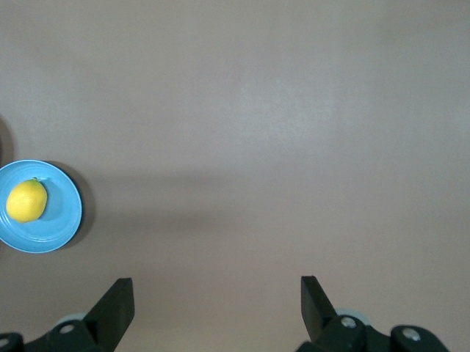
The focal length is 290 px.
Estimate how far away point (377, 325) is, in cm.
65.0
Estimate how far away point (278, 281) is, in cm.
63.4
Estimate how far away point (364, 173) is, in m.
0.61
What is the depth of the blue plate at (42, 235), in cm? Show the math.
True span ≈ 19.3 cm
Edges: (41, 161), (41, 252)
Span in the image = 252 - 161 = 91 px
Depth = focal length · true span / span in the image = 290 · 19.3 / 91 = 61.5 cm
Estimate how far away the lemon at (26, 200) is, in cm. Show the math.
True span ≈ 6.9 cm
Edges: (14, 188), (40, 214)
Span in the image = √((40 - 14)² + (214 - 188)²) = 37 px
Depth = focal length · true span / span in the image = 290 · 6.9 / 37 = 54.1 cm
